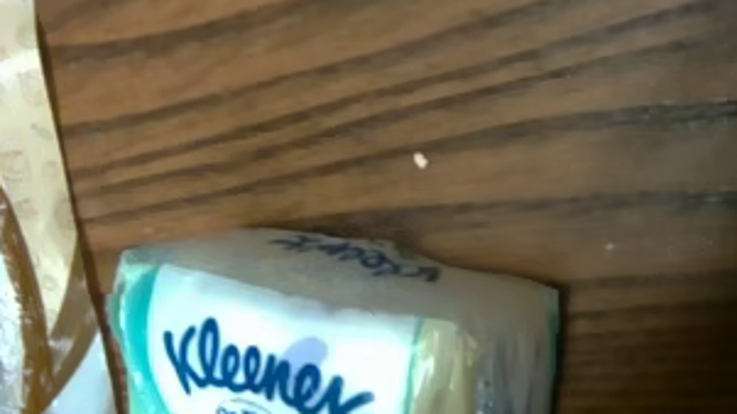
**Estimate depth: the surface at (706, 366). I need it in meters.**
0.090

**Depth of the surface at (498, 25) from the viewer in meters?**
0.098

**Which is the far one, the surface at (645, 111) or the surface at (172, 209)?**
surface at (172, 209)

**Please report the distance between the lens and the surface at (383, 177). I need it in meters.**
0.110

**Could you estimate how far the surface at (512, 292) is from the camera in meters?**
0.092

**In this photo, does the surface at (437, 385) lie less than 0.06 m from the point the shot was taken from?**
Nope

**If you stretched a string from the surface at (383, 177) straight to the surface at (645, 111), how long would it be in meters?**
0.036

